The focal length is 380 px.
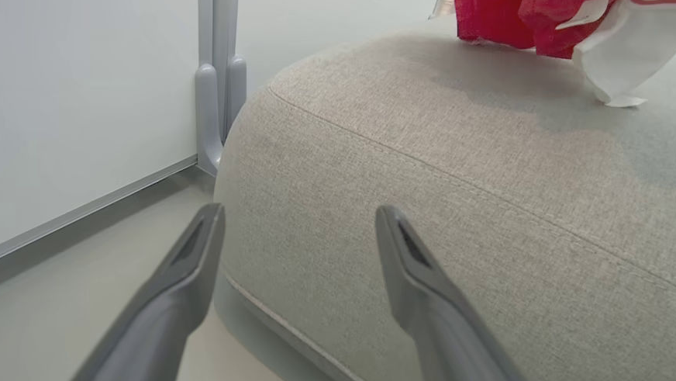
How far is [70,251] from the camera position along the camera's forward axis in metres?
0.511

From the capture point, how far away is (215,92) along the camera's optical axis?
24.00 inches

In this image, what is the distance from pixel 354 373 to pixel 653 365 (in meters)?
0.220

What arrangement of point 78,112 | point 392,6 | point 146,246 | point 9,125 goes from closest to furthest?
point 9,125 < point 78,112 < point 146,246 < point 392,6

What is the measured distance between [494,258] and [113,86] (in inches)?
18.80

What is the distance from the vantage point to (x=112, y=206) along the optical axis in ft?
1.981

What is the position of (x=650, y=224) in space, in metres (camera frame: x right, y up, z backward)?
(0.189, -0.021, -0.248)

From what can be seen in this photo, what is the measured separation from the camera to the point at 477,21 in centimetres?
38.8

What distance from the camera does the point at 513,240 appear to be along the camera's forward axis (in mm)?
252

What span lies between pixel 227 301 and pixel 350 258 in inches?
11.38

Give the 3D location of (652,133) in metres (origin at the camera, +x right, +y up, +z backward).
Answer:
(0.245, 0.044, -0.319)

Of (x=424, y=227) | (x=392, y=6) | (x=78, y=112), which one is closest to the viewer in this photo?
(x=424, y=227)

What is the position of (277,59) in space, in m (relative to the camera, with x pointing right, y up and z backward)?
(-0.119, 0.262, -0.743)

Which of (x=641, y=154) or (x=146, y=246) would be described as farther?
(x=146, y=246)

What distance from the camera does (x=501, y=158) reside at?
10.88 inches

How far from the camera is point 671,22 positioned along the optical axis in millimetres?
278

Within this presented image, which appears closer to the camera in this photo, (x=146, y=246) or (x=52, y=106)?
(x=52, y=106)

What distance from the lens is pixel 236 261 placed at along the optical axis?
1.268 ft

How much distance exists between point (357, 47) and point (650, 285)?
308 mm

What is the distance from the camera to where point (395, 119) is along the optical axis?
11.78 inches

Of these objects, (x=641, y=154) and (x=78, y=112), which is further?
(x=78, y=112)

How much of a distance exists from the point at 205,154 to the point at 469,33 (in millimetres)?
453

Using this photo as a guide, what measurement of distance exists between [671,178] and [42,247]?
2.313ft
